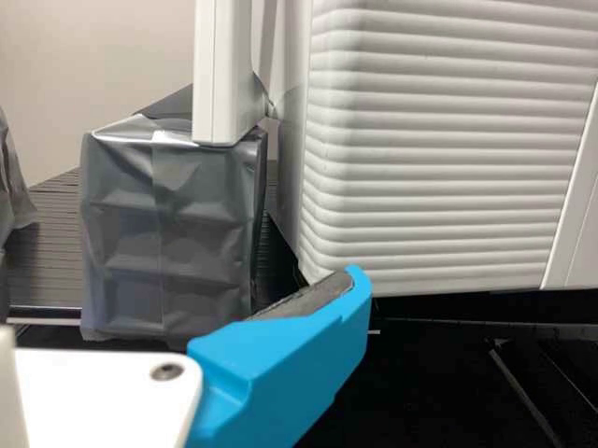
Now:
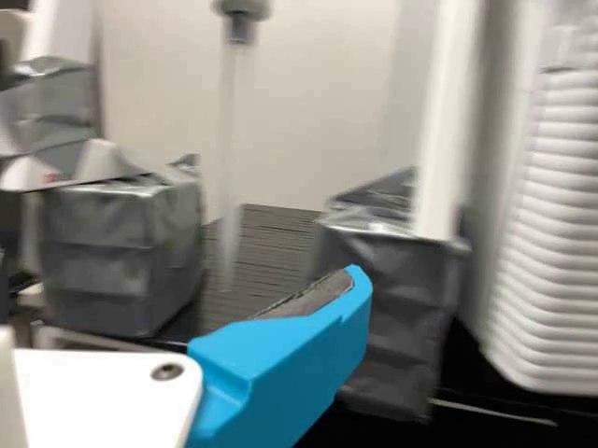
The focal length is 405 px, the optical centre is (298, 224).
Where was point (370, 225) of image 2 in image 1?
[150, 134]
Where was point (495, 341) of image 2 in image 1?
[302, 252]
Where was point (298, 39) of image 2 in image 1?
out of view
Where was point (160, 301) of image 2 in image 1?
out of view
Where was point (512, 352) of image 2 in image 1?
[313, 262]
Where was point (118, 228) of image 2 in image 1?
out of view
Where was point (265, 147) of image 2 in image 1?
[127, 89]
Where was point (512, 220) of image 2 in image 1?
[306, 120]
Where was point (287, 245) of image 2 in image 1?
hidden
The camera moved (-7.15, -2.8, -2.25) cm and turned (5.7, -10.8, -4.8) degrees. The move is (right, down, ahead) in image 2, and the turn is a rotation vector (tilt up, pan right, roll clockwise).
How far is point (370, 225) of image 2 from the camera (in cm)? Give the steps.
Match in image 1: (150, 134)
Lens distortion: small
Without the rotation = (150, 134) rotated by (-5.7, 10.8, 4.8) degrees = (239, 171)
Disparity in x = 239 - 370 = -131 px
Pixels from centre = 239 - 298 = -59 px
Depth = (focal length * move right - pixels from centre * move ahead) / disparity = (405 * (-7.15) - (-59) * (-2.25)) / (-131) = (-2895.75 - 132.75) / (-131) = -3028.5 / (-131) = 23.1 cm
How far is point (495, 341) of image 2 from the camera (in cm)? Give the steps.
Match in image 1: (302, 252)
Lens distortion: small
Without the rotation = (302, 252) rotated by (-5.7, 10.8, 4.8) degrees = (376, 297)
Disparity in x = 376 - 495 = -119 px
Pixels from centre = 376 - 298 = 78 px
Depth = (focal length * move right - pixels from centre * move ahead) / disparity = (405 * (-7.15) - 78 * (-2.25)) / (-119) = (-2895.75 - (-175.5)) / (-119) = -2720.25 / (-119) = 22.9 cm
